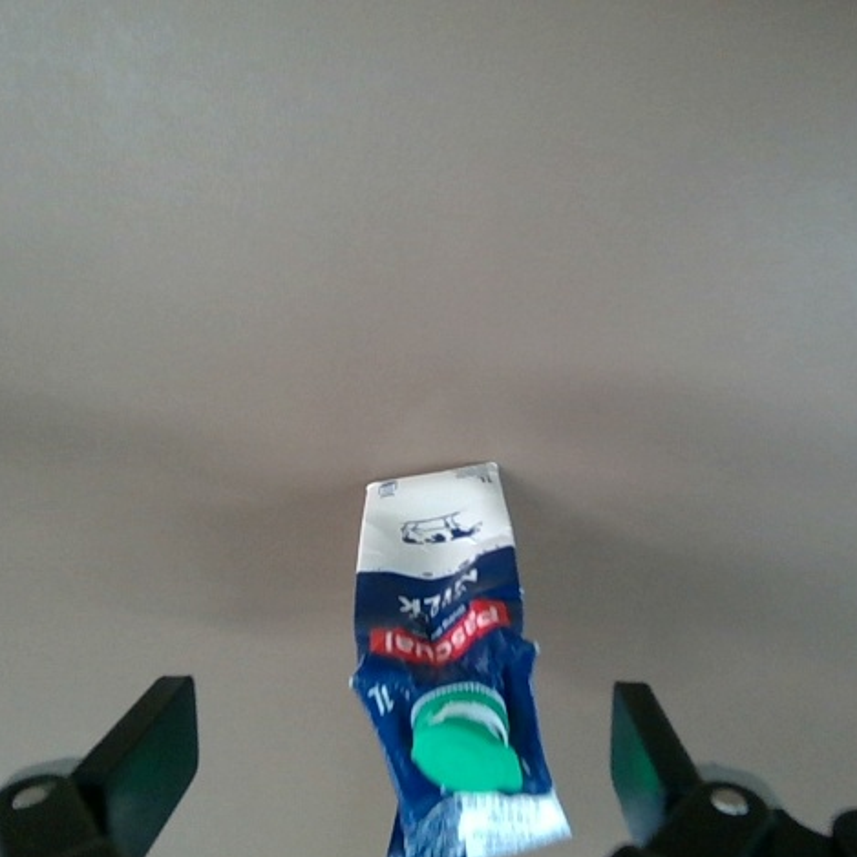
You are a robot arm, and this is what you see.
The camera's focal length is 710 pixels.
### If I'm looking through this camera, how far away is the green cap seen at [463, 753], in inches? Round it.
Approximately 8 inches

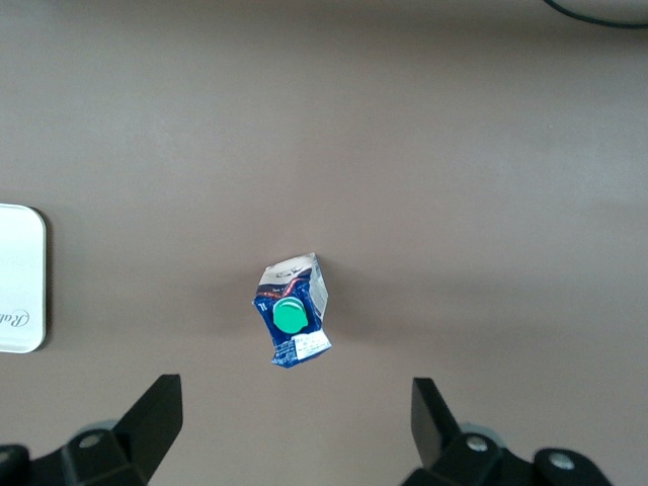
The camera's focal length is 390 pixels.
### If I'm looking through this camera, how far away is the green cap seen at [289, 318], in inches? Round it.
Approximately 15 inches

